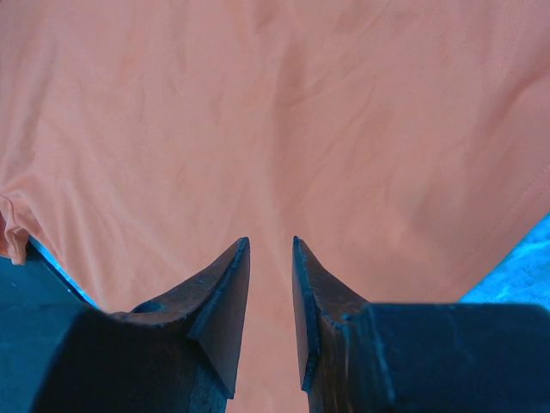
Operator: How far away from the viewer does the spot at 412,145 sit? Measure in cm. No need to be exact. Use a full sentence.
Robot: The spot at 412,145 sits 22cm from the camera.
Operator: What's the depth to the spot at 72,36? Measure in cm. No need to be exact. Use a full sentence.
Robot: The range from the camera to the spot at 72,36 is 31cm.
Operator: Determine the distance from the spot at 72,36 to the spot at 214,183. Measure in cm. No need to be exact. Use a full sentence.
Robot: The actual distance between the spot at 72,36 and the spot at 214,183 is close to 20cm.
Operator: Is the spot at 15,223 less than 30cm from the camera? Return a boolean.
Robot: False
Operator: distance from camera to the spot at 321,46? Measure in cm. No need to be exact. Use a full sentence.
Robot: The distance between the lens and the spot at 321,46 is 23cm.
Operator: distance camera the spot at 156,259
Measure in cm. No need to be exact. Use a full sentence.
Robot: The spot at 156,259 lies at roughly 32cm from the camera.
